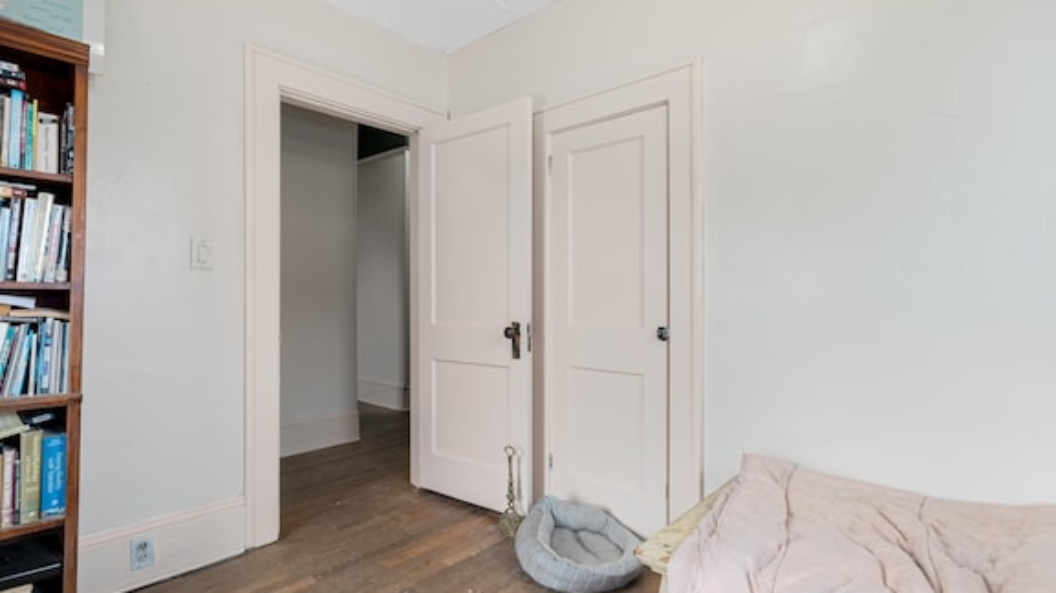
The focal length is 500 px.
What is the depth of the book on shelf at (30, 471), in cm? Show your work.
Edges: (32, 430), (28, 523)
Real size ≈ 27.5 cm
Apparent size = √((32 - 28)² + (523 - 430)²) = 93 px
Distance = focal length × real size / apparent size = 500 × 27.5 / 93 = 147.8 cm
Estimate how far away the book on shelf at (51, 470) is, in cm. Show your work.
Edges: (54, 432), (53, 517)
Real size ≈ 25.2 cm
Apparent size = √((54 - 53)² + (517 - 432)²) = 85 px
Distance = focal length × real size / apparent size = 500 × 25.2 / 85 = 148.2 cm
